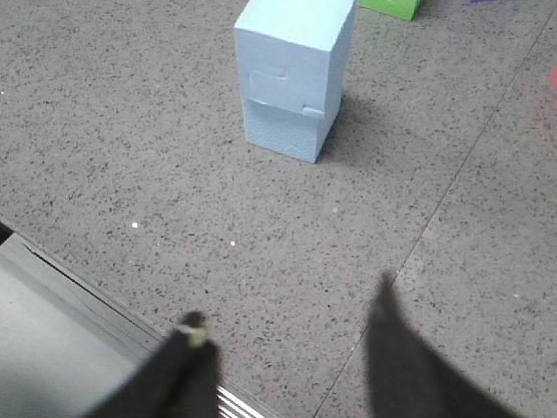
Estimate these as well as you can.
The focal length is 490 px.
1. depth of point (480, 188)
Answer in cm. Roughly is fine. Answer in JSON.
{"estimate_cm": 38}
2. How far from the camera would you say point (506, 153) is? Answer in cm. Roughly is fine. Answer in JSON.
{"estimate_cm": 39}
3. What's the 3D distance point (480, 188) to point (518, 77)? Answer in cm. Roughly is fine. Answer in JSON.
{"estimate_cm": 13}
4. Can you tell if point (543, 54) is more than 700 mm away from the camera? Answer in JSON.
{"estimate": false}
